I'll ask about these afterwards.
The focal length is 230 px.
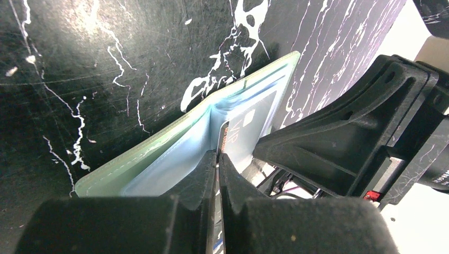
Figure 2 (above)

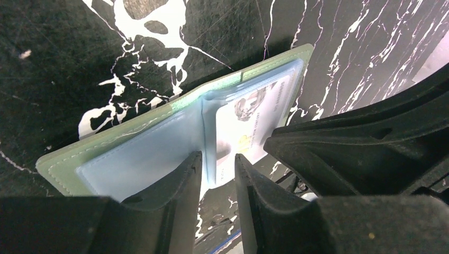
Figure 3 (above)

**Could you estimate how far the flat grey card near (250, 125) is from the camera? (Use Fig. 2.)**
about 0.163 m

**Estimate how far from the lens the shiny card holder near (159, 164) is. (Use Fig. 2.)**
about 0.123 m

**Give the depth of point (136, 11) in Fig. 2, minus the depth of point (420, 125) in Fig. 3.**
-0.022 m

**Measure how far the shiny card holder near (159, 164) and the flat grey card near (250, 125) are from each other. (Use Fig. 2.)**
about 0.071 m

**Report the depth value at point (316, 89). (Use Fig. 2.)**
about 0.291 m

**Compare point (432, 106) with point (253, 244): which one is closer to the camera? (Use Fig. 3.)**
point (253, 244)

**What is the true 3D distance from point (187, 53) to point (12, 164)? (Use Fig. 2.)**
about 0.073 m

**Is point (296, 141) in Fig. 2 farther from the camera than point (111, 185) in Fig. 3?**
yes

